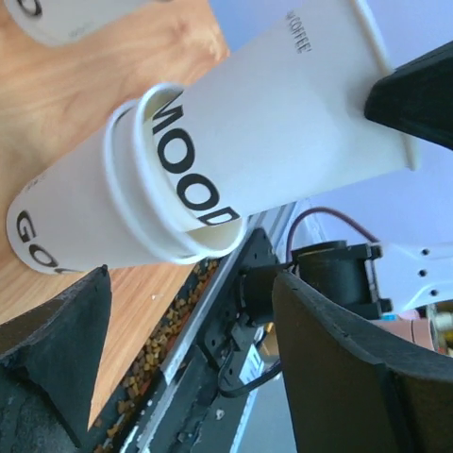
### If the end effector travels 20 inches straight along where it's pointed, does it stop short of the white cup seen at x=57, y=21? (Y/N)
N

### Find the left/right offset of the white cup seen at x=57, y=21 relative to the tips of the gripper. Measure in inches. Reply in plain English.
3.7 inches to the left to line up with the white cup seen at x=57, y=21.

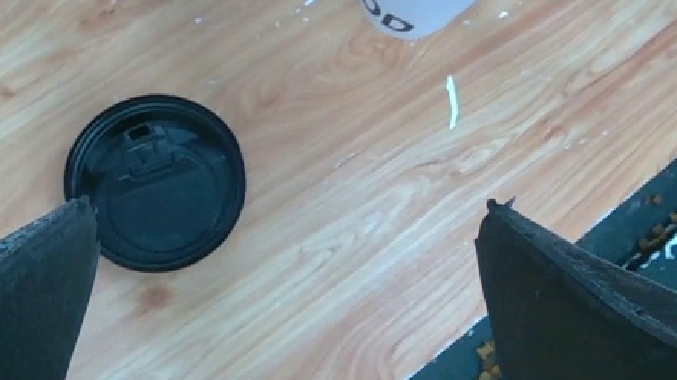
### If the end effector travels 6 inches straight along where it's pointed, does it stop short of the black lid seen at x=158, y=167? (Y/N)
N

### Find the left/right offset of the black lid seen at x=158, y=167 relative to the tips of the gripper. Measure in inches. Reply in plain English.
2.8 inches to the left to line up with the black lid seen at x=158, y=167.

